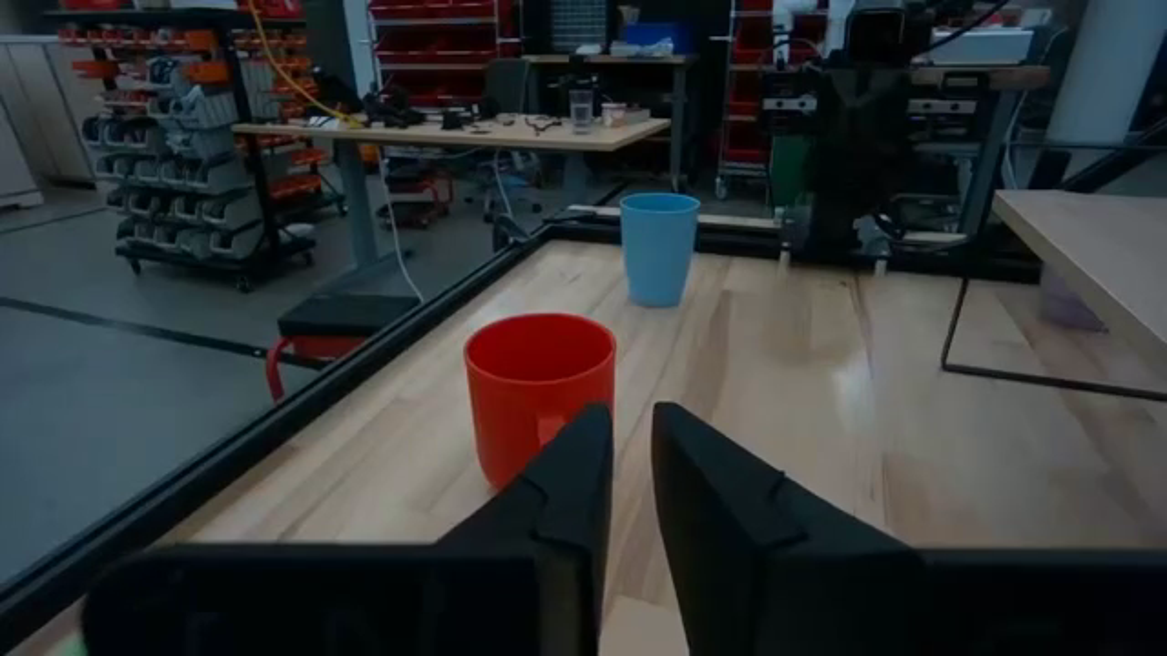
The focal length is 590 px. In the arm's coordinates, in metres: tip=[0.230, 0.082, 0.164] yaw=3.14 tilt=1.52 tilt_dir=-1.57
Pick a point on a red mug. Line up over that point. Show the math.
Red mug: at (538, 396)
Going straight down, the gripper lands: below the image
Gap right in the image ≈ -0.036 m
Gap up in the image ≈ 0.168 m
Image right, in the arm's axes = (cos(yaw), sin(yaw)) = (cos(3.14), sin(3.14)) = (-1.000, 0.002)
Image up, in the arm's axes = (-sin(yaw), cos(yaw)) = (-0.002, -1.000)
Move = gap right × image right + gap up × image up = -0.036 × (-1.000, 0.002) + 0.168 × (-0.002, -1.000) = (0.036, -0.168) m
Goal = tip + move = (0.230, 0.082) + (0.036, -0.168) = (0.266, -0.086) m
Distance to move = √(0.036² + (-0.168)²) = 0.172 m
Lined up to begin with (within 0.02 m)? 0.172 ≥ 0.02, so no
